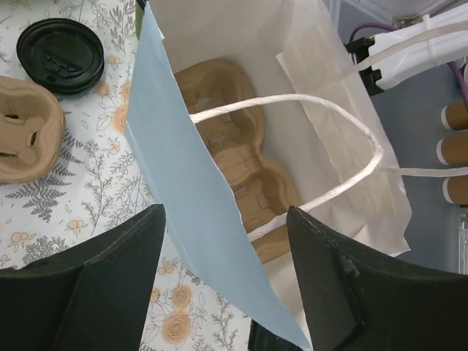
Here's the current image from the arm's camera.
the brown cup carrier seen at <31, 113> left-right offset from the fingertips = Left: 22 cm.
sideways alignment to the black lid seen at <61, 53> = Left: 21 cm.
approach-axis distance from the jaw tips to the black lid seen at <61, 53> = 26 cm.
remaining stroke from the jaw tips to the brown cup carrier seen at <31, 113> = 18 cm.
